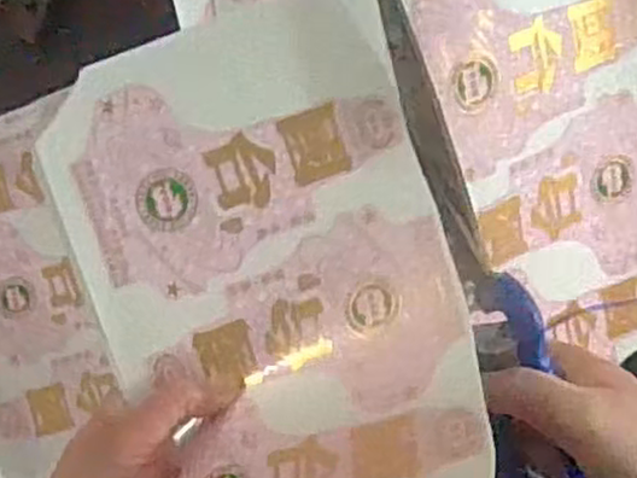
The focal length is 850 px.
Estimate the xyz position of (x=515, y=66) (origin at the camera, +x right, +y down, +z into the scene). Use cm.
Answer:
(9.2, -8.0, 41.7)

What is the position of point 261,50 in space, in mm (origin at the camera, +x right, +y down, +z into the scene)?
(-26, -85, 394)

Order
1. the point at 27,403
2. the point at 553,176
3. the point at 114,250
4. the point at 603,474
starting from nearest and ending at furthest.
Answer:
the point at 603,474 → the point at 114,250 → the point at 553,176 → the point at 27,403

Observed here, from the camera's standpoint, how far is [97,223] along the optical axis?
394 mm

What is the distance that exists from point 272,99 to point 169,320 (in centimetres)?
11.3

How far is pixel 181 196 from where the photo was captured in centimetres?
39.8

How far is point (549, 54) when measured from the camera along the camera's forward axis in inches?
16.69

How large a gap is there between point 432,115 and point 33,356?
33.1 centimetres

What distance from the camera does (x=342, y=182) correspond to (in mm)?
396

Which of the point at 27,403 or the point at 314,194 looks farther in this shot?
the point at 27,403

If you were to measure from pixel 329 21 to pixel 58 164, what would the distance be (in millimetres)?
139

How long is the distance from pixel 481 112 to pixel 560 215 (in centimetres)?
8.0

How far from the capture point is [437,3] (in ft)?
1.28

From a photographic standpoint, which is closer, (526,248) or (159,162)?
(159,162)

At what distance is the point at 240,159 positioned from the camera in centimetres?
39.7

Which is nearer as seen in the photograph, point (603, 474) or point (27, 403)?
point (603, 474)

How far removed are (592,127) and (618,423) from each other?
161mm

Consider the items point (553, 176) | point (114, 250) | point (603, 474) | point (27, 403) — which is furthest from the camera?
point (27, 403)

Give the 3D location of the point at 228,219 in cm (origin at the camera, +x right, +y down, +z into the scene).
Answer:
(-4.2, -0.9, 39.8)

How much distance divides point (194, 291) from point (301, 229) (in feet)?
0.19

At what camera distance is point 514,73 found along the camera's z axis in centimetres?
41.7

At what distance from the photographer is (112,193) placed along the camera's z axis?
395 millimetres

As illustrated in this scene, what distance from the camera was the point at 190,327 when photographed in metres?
0.40
